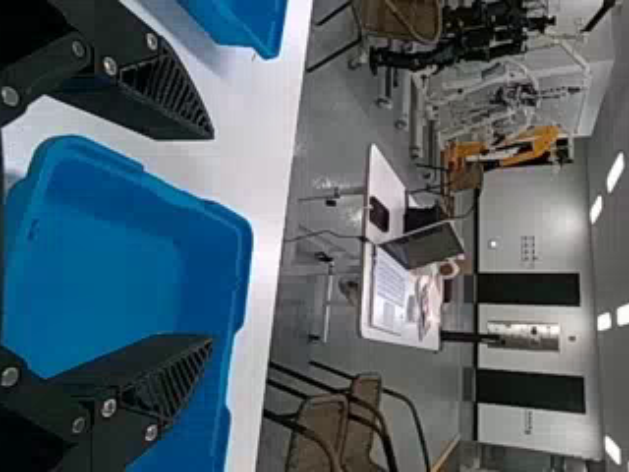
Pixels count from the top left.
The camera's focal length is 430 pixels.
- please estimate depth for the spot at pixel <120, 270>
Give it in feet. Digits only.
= 1.4
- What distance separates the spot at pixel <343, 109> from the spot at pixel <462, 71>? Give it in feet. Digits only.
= 8.9
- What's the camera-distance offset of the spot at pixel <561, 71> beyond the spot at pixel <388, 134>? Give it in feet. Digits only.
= 3.9
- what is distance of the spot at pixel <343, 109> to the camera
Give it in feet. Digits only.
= 9.5
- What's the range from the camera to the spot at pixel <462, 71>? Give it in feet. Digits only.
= 16.0
